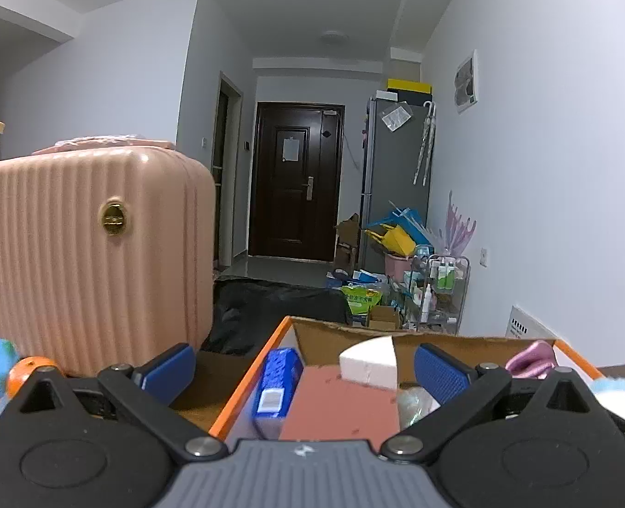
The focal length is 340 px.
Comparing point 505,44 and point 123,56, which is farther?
point 123,56

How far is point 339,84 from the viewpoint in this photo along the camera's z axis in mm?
4183

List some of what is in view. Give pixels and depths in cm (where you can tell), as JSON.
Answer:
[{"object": "wire rack", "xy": [438, 285]}, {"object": "orange fruit", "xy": [26, 368]}, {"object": "blue packet", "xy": [277, 382], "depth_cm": 23.7}]

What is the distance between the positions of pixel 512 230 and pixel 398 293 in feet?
3.611

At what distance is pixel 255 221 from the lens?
4.627 m

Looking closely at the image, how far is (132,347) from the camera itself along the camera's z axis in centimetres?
26.1

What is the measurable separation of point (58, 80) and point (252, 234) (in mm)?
3171

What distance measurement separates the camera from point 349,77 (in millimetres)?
4128

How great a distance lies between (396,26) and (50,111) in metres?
3.279

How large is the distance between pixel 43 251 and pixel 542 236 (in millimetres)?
1370

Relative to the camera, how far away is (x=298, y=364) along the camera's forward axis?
26.4 centimetres

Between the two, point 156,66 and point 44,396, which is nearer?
point 44,396

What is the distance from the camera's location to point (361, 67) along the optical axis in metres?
3.878

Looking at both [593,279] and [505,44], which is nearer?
[593,279]

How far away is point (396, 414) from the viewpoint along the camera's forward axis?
0.184 meters

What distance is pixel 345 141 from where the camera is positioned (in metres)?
4.351

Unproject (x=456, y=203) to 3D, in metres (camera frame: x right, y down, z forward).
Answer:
(0.918, -0.324, 2.050)

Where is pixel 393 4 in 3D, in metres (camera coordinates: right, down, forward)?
(0.712, -2.178, 2.375)
